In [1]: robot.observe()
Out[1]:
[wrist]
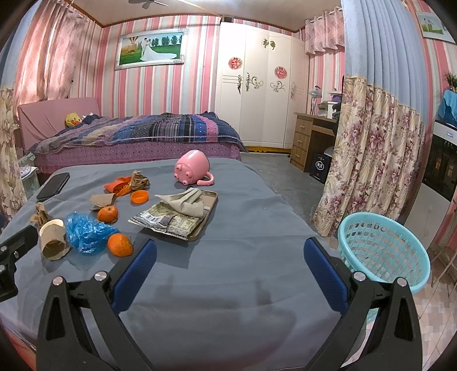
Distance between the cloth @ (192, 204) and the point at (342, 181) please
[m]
Somewhere around 0.824 m.

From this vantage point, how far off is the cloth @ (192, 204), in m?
0.283 m from the camera.

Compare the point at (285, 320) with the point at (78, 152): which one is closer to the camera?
It looks like the point at (285, 320) is nearer.

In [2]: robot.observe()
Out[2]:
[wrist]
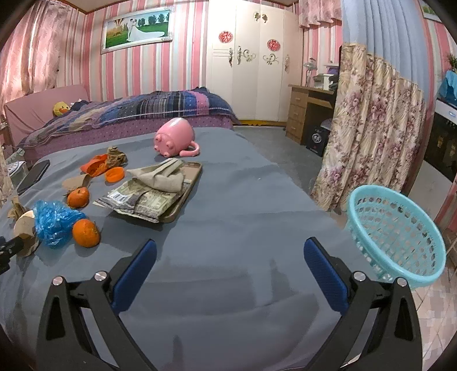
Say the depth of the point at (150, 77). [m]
2.441 m, roughly.

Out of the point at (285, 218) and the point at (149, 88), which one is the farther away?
The point at (149, 88), it's more distant.

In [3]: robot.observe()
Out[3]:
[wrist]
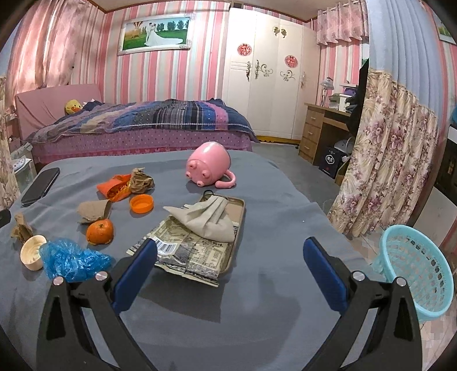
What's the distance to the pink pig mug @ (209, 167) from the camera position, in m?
It's 0.325 m away.

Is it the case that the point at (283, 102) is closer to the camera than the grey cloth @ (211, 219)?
Nope

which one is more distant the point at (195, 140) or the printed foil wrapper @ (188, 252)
I think the point at (195, 140).

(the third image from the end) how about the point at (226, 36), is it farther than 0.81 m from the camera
Yep

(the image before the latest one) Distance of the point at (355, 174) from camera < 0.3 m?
Nope

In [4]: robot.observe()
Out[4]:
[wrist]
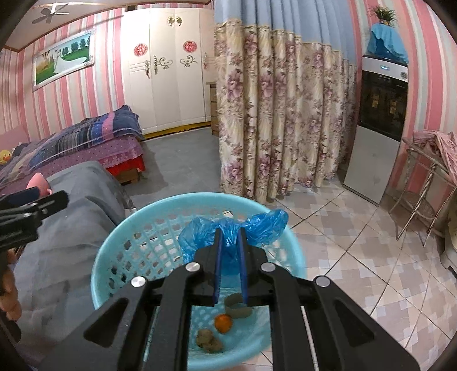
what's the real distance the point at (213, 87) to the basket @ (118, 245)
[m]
About 2.218 m.

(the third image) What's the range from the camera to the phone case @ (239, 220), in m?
The phone case @ (239, 220) sits about 0.257 m away.

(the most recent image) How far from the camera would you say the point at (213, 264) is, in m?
It's 0.080 m away.

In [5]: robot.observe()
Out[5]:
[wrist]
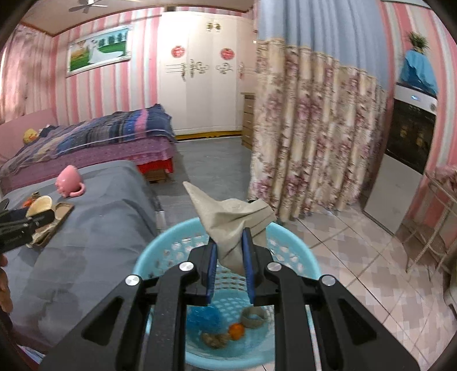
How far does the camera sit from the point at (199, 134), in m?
Around 2.677 m.

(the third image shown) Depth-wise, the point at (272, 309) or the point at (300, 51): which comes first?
The closer one is the point at (272, 309).

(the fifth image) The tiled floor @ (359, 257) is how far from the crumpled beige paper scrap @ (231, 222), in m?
Around 1.043 m, point to point.

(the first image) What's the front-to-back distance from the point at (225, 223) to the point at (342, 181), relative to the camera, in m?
Roughly 0.486 m farther from the camera.

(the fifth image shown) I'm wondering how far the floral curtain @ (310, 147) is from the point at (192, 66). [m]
2.262 m or so.

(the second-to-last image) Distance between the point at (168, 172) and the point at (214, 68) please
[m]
2.032 m or so.

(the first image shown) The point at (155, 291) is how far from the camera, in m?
About 0.171 m.

